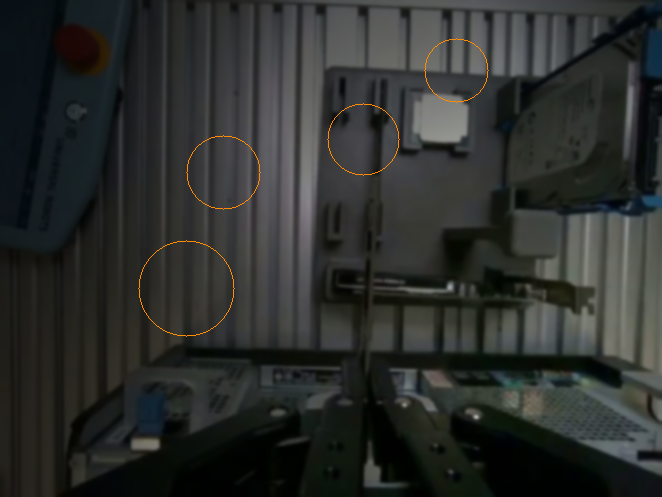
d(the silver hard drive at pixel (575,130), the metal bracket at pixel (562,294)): 11.3 centimetres
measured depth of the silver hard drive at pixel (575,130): 27.7 centimetres
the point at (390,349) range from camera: 38.7 centimetres
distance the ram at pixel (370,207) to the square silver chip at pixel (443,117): 10.2 centimetres
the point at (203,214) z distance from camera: 37.6 centimetres
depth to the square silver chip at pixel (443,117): 36.1 centimetres
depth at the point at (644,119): 23.1 centimetres
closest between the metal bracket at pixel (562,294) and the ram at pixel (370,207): the metal bracket
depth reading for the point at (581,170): 27.0 centimetres
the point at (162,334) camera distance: 37.7 centimetres
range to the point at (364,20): 38.1 centimetres
